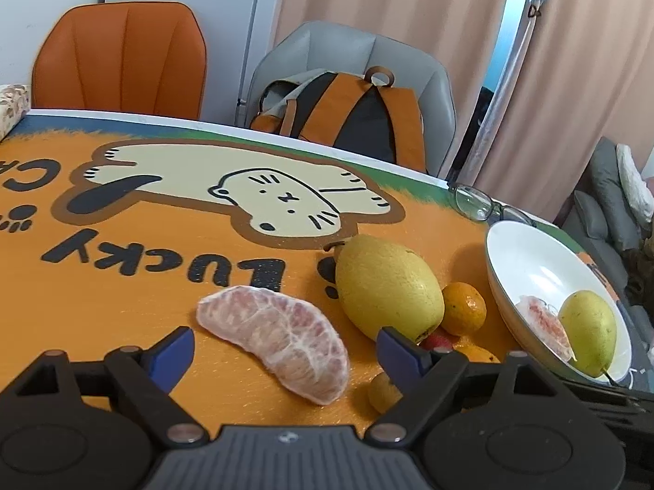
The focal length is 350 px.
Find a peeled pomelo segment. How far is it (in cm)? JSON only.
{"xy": [291, 337], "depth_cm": 18.8}
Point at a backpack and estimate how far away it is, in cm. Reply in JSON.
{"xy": [345, 112], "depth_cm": 64.0}
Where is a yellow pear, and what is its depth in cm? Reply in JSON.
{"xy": [384, 284], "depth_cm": 18.7}
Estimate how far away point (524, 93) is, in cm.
120.1
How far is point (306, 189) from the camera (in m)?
0.349
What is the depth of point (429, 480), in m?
0.046
